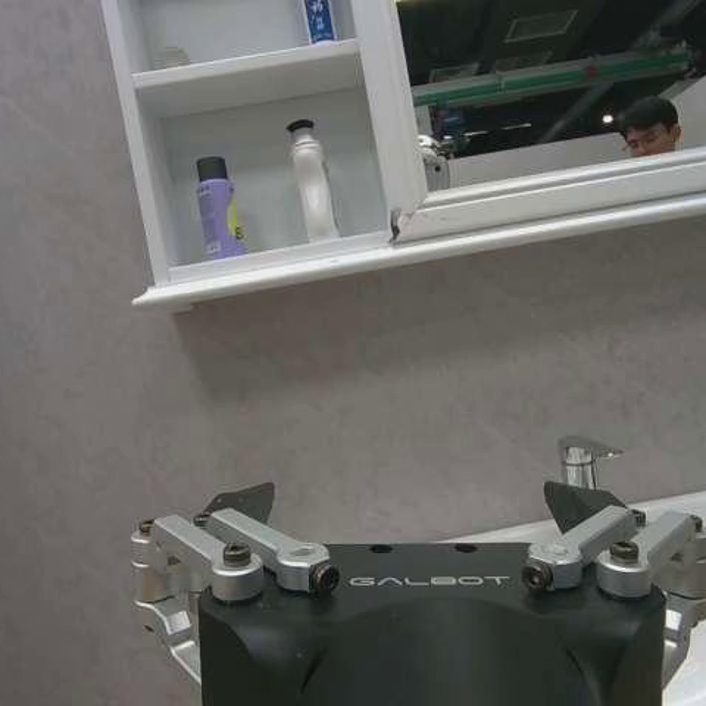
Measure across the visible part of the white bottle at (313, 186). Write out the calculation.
True span ≈ 14.1 cm
Opposite edges: (302, 121), (323, 238)
Span in pixels = sqrt((323 - 302)^2 + (238 - 121)^2) = 119 px
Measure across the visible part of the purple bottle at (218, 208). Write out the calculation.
True span ≈ 11.5 cm
Opposite edges: (210, 158), (227, 257)
Span in pixels = sqrt((227 - 210)^2 + (257 - 158)^2) = 100 px
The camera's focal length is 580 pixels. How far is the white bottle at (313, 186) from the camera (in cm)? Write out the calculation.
Distance from the camera = focal length * true span / span in pixels = 580 * 14.1 / 119 = 68.7 cm
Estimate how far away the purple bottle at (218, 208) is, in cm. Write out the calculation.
Distance from the camera = focal length * true span / span in pixels = 580 * 11.5 / 100 = 66.7 cm
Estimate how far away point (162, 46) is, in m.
0.729
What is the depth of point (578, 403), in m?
0.776
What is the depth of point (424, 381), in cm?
76.7
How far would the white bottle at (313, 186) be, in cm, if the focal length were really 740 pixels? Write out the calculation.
Distance from the camera = focal length * true span / span in pixels = 740 * 14.1 / 119 = 87.7 cm
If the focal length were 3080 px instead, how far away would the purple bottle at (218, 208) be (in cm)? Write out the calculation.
Distance from the camera = focal length * true span / span in pixels = 3080 * 11.5 / 100 = 354.2 cm
